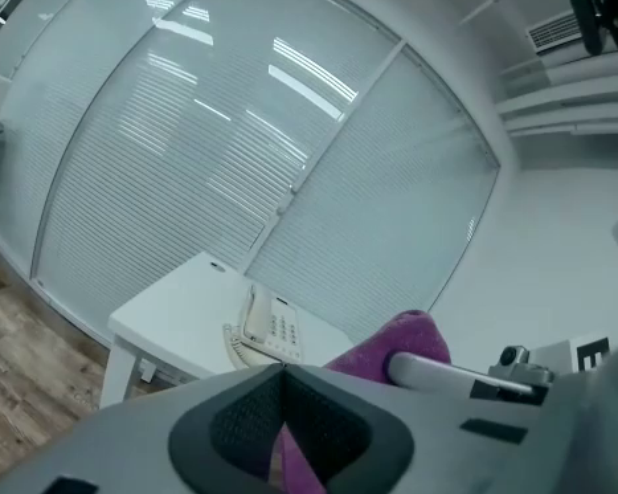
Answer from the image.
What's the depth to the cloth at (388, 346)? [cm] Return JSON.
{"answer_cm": 13.4}

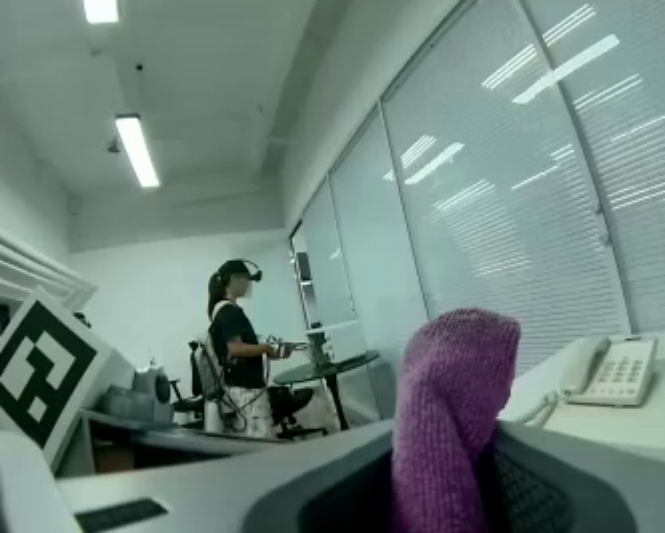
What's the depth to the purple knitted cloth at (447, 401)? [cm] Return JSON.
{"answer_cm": 7.6}

